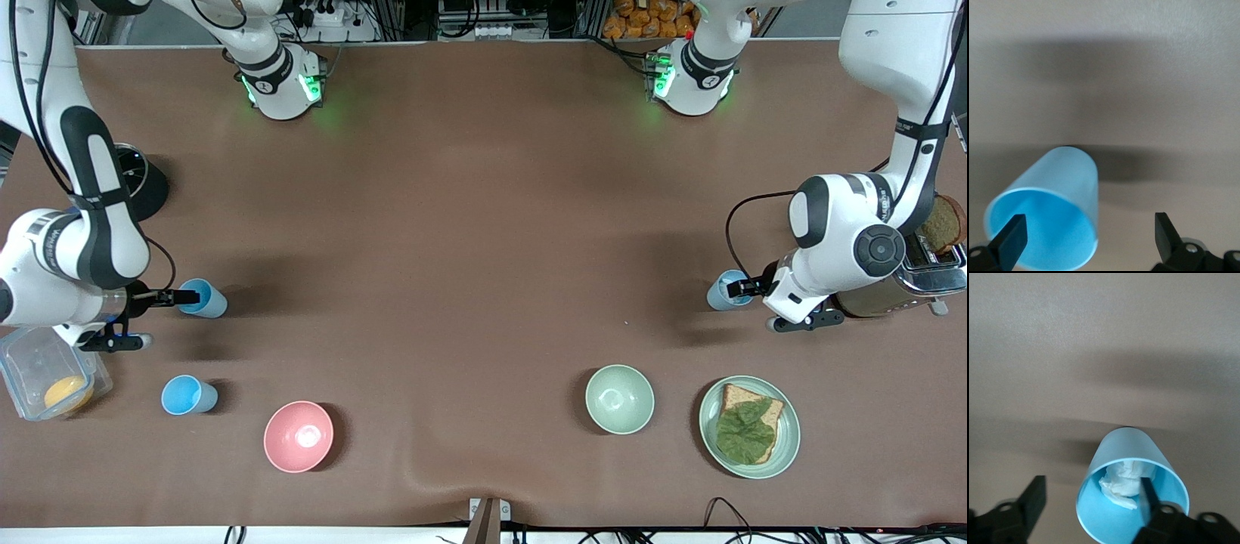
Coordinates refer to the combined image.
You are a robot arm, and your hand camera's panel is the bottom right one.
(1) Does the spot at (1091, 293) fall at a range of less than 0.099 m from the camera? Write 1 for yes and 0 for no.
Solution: 0
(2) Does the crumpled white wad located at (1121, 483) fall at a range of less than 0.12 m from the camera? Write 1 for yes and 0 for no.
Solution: 0
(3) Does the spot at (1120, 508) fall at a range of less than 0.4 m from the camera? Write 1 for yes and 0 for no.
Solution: 1
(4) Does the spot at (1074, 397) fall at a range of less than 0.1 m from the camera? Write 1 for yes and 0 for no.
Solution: 0
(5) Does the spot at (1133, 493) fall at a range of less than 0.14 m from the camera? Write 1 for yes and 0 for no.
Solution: 0
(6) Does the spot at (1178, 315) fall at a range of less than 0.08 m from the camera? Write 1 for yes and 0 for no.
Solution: 0
